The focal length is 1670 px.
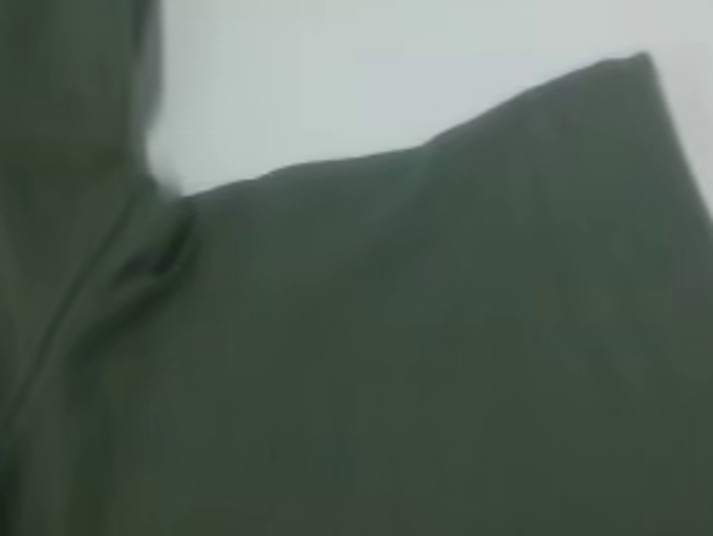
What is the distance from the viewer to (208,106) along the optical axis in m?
0.290

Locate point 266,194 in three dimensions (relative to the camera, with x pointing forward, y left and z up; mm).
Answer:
(276, 15, 12)

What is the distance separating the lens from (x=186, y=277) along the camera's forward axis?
27.2 centimetres

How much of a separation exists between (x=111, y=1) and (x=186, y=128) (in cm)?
3.3

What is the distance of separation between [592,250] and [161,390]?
7.0cm

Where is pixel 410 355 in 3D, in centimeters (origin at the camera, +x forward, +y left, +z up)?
(25.3, -0.8, -1.3)

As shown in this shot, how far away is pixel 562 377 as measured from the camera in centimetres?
24.3

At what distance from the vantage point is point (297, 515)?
0.808 feet

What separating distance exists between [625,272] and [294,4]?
3.29 inches

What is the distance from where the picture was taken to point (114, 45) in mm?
301

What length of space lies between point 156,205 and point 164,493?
5.2 centimetres

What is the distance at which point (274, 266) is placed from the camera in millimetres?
269

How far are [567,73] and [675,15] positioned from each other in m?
0.019

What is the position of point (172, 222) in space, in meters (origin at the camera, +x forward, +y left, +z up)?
(0.277, 0.030, 0.008)

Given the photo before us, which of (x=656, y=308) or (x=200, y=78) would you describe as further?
(x=200, y=78)

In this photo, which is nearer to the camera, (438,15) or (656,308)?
(656,308)

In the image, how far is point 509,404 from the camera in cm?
24.4

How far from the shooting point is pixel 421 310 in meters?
0.256

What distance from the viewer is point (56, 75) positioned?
0.302 metres

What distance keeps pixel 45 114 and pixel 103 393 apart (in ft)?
0.197

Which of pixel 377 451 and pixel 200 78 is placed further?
pixel 200 78
